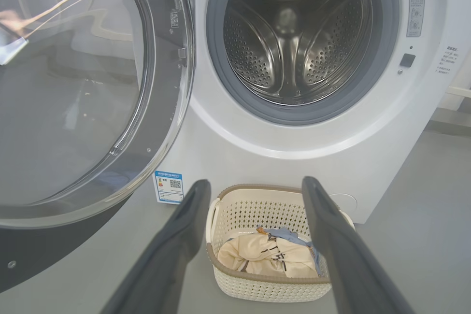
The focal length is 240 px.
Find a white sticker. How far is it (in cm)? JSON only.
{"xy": [169, 182], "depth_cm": 56.4}
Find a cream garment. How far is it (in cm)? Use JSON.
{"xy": [255, 254], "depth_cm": 47.2}
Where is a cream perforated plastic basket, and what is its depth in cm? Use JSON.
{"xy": [249, 207], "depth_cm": 58.1}
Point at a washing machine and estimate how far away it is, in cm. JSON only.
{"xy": [231, 79], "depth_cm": 46.1}
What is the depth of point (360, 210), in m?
0.624
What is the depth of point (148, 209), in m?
0.618
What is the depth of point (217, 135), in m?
0.494
